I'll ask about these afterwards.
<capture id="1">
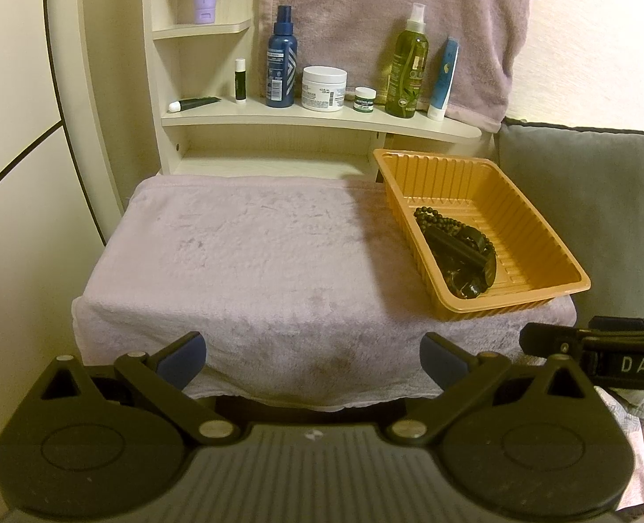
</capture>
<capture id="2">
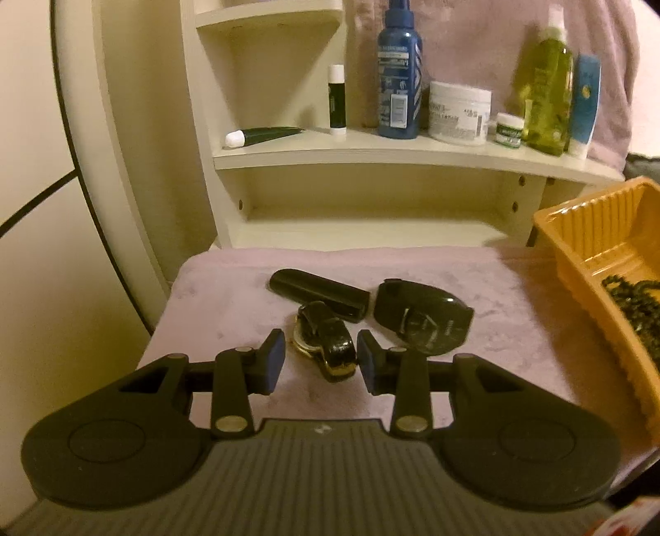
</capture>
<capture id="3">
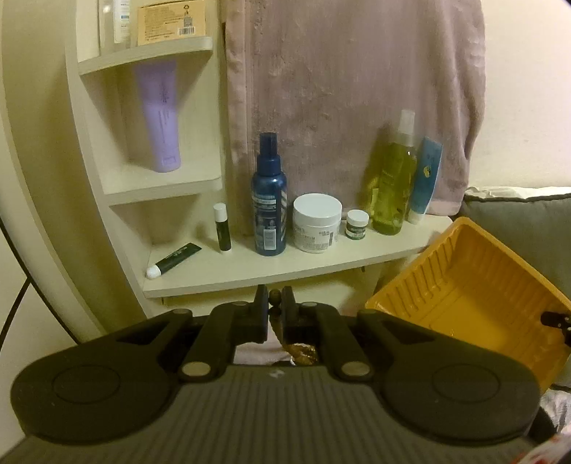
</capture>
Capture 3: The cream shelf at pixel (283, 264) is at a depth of 13.2 inches.
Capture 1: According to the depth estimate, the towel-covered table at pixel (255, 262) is 13.7 inches from the camera.
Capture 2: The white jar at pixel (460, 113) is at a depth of 9.2 inches.
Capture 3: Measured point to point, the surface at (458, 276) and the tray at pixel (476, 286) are 1.5 inches apart.
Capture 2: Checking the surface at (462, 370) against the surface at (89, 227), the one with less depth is the surface at (462, 370).
